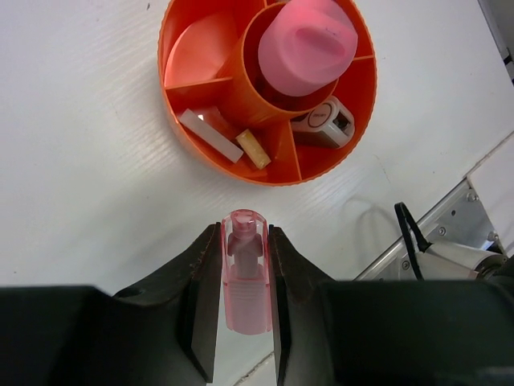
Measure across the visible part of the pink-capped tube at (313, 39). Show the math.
Actual size ≈ 4.9 cm
Endpoints: (260, 68), (350, 20)
Size in pixels = sqrt((350 - 260)^2 + (68 - 20)^2) = 102 px
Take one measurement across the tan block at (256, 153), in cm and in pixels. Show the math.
Actual size ≈ 3.2 cm
Endpoints: (241, 133), (265, 166)
Size in pixels = sqrt((265 - 241)^2 + (166 - 133)^2) = 41 px
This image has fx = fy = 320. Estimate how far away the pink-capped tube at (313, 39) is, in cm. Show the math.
Depth = focal length * actual size / size in pixels = 320 * 4.9 / 102 = 15.4 cm
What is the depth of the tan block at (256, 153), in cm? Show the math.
Depth = focal length * actual size / size in pixels = 320 * 3.2 / 41 = 25.0 cm
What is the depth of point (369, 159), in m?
0.33
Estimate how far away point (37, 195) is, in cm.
24.8
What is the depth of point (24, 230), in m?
0.25
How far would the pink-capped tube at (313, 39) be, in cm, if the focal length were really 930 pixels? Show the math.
Depth = focal length * actual size / size in pixels = 930 * 4.9 / 102 = 44.7 cm
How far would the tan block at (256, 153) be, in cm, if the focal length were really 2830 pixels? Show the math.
Depth = focal length * actual size / size in pixels = 2830 * 3.2 / 41 = 220.9 cm
